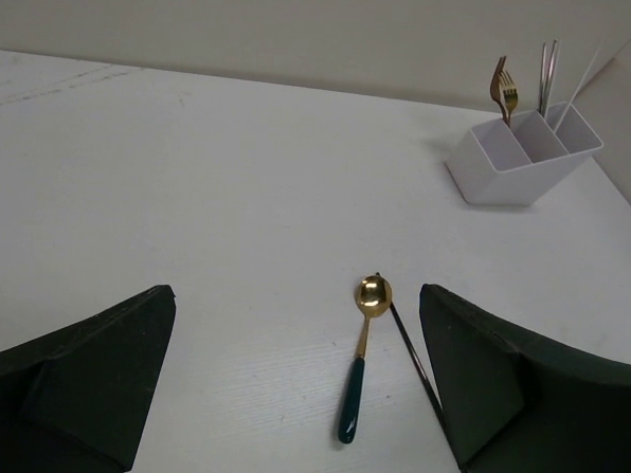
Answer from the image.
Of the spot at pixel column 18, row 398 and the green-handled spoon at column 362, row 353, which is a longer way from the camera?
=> I'd go with the green-handled spoon at column 362, row 353.
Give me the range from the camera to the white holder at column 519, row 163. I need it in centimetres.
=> Depth: 59.3 cm.
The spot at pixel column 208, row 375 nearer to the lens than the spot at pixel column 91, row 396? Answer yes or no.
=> no
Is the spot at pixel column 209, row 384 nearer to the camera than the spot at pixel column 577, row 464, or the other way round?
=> Looks like the spot at pixel column 577, row 464.
